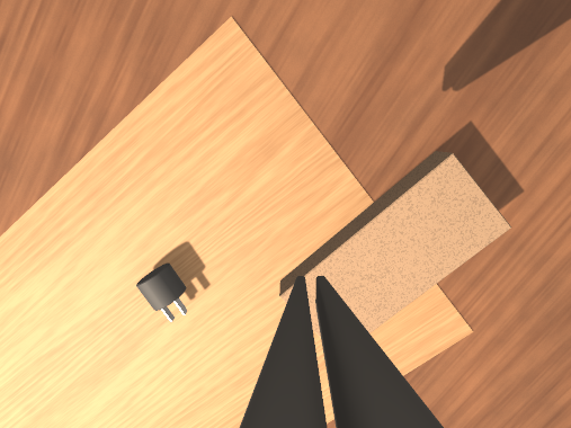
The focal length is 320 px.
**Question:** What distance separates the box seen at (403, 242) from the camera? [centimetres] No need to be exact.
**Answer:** 23

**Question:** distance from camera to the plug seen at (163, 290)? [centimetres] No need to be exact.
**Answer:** 25

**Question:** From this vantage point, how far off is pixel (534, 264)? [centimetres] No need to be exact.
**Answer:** 27

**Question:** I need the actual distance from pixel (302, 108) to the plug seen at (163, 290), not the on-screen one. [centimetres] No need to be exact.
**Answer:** 17

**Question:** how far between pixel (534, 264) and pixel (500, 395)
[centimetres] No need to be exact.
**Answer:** 13

